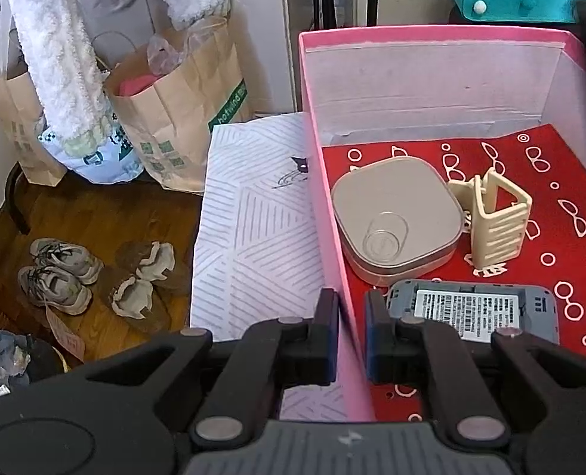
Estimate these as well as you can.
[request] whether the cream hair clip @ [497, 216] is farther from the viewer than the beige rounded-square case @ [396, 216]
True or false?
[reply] false
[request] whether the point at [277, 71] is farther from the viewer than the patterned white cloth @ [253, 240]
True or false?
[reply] true
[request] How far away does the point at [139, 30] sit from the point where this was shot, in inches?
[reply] 43.3
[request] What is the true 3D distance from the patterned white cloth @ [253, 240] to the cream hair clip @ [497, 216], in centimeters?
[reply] 15.5
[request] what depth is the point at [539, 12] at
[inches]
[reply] 27.7
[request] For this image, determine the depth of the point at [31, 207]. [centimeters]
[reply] 123.9
